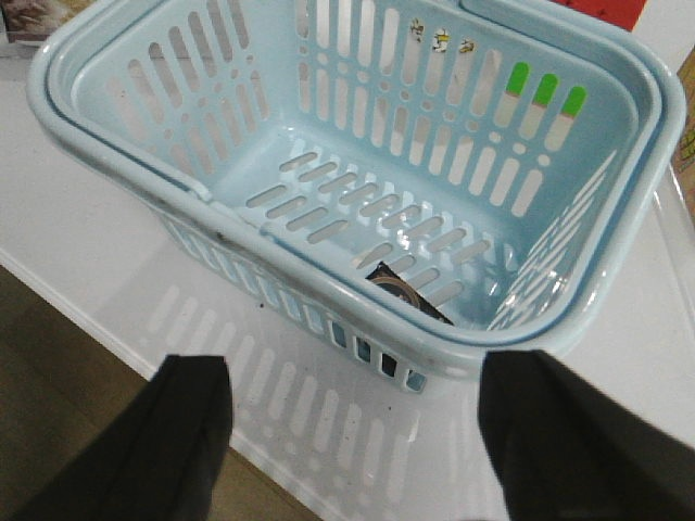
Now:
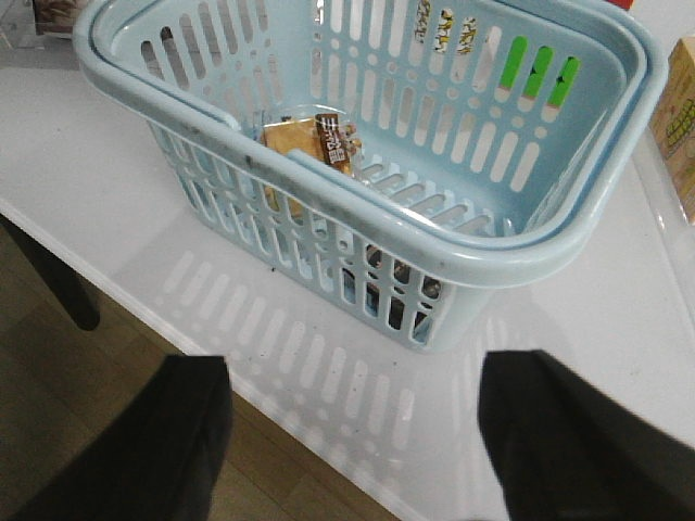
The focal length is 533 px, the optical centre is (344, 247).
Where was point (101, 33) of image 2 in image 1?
[59, 80]
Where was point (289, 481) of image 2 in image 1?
hidden
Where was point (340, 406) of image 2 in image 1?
[332, 456]
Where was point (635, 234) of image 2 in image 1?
[644, 257]
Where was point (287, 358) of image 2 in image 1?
[277, 404]
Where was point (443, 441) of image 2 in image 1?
[440, 493]
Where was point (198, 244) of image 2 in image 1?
[183, 278]
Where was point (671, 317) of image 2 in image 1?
[680, 350]
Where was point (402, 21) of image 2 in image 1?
[393, 38]
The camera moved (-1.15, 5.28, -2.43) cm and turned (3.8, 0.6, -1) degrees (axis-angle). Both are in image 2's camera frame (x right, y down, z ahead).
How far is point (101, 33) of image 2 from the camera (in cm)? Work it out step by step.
Same point in image 1: (59, 80)
Lens distortion: small
With the camera's turn undone = (59, 80) rotated by (-3.8, -0.6, 1) degrees = (60, 112)
Shift in y = 112 - 33 = 79 px
Pixels from centre = 112 - 247 = -135 px
Depth = (focal length * move down - pixels from centre * move ahead) / shift = (533 * 5.28 - (-135) * (-2.43)) / 79 = (2814.24 - 328.05) / 79 = 2486.19 / 79 = 31.5 cm
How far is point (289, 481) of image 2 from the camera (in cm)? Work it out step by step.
Same point in image 1: hidden, so can't triangulate
Depth by eye ~ 105.2 cm
